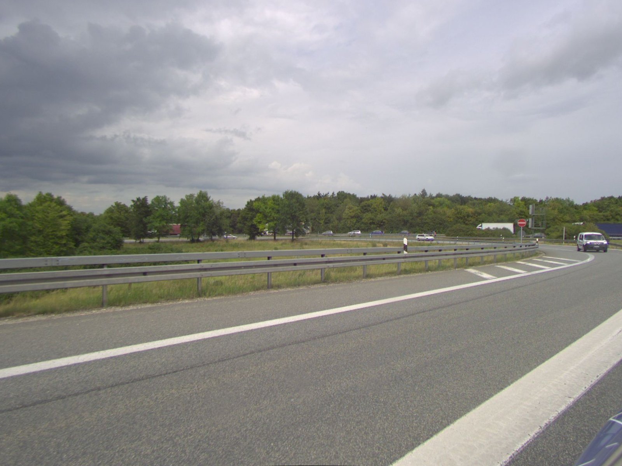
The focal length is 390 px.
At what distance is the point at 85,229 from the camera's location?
57.4m

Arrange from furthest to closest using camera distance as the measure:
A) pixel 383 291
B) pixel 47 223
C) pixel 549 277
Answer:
pixel 47 223 > pixel 549 277 > pixel 383 291

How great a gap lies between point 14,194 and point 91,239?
1216 centimetres

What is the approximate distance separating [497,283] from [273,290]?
649 centimetres

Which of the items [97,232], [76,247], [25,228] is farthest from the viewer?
[97,232]

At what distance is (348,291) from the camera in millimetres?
9525

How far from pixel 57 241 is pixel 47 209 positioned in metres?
4.05

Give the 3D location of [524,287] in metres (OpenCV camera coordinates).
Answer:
(5.70, 1.40, 10.28)

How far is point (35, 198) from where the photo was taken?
50.4m

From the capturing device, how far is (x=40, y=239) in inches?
1774

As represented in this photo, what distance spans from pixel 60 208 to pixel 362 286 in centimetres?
5312

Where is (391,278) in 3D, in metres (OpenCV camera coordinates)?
(2.56, 1.37, 12.15)

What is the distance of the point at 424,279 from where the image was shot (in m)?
12.0

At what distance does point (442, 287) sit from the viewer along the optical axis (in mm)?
10142

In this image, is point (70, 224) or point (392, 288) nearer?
point (392, 288)

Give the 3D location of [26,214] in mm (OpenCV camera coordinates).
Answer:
(-32322, -1995, 44048)

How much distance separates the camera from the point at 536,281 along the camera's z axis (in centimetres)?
1180

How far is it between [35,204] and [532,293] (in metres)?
59.4

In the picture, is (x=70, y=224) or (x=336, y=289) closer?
(x=336, y=289)

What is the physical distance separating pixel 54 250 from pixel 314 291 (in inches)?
1854

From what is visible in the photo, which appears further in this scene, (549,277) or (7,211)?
(7,211)

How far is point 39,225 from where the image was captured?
4644 cm

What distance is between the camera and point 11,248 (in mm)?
43179
